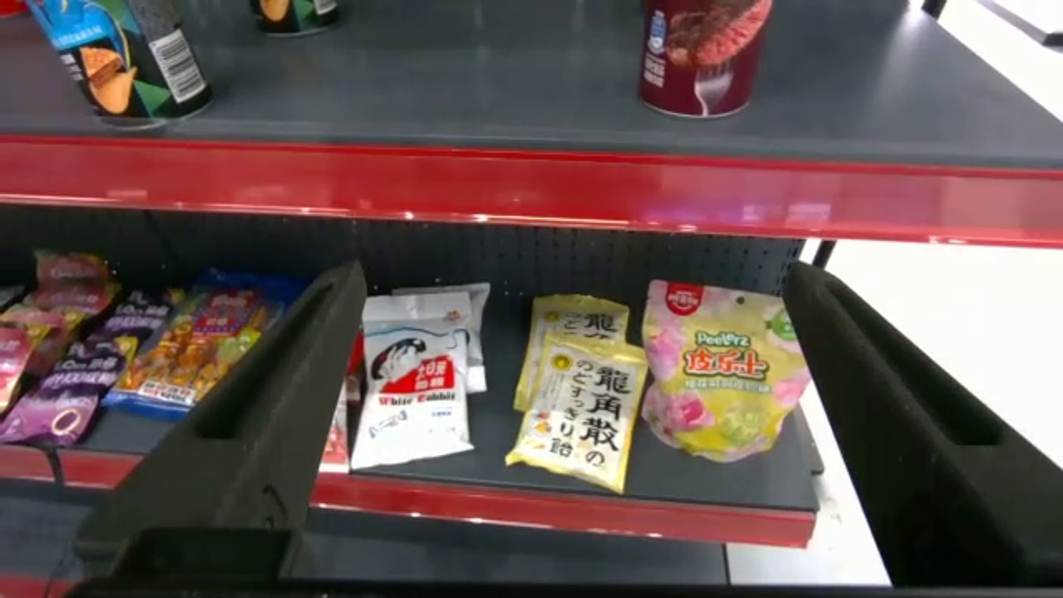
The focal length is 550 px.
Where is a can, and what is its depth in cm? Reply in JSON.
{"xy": [703, 34], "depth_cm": 28.0}
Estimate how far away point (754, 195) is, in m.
0.29
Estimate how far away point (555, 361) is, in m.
0.69
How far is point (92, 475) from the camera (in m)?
0.66
